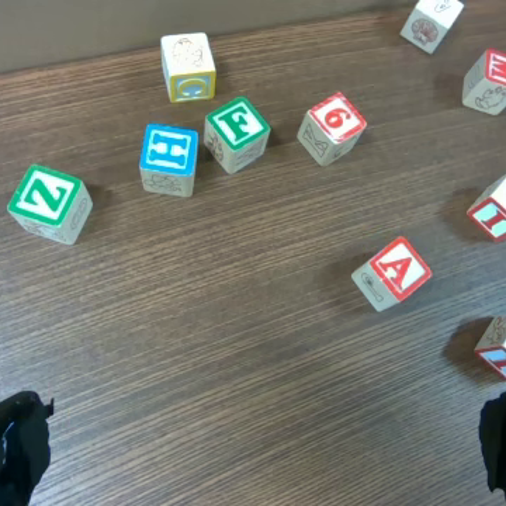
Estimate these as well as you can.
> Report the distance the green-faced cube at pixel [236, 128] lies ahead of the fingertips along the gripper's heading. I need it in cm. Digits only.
21.1
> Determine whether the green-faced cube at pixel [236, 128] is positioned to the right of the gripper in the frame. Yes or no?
No
